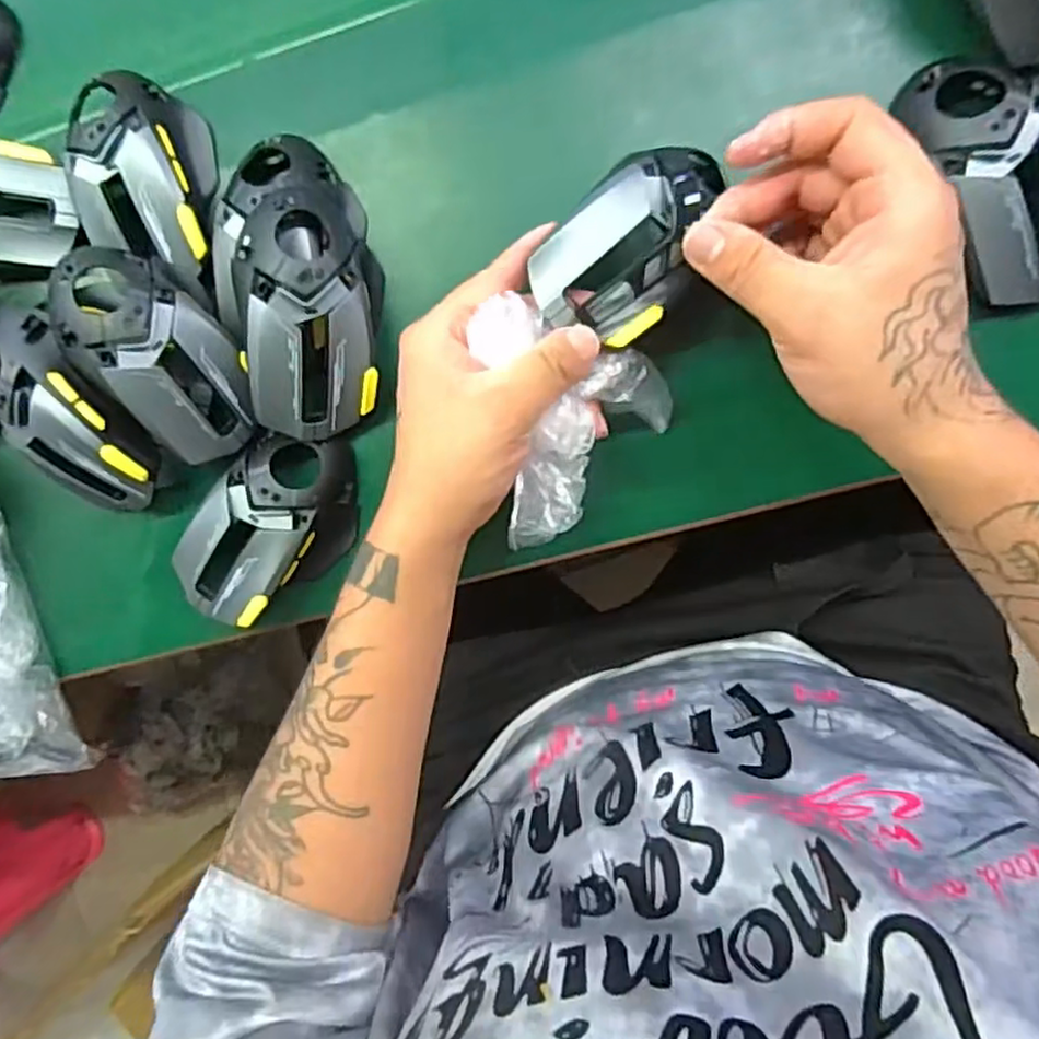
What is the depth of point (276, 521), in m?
0.40
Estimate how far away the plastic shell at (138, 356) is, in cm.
38.4
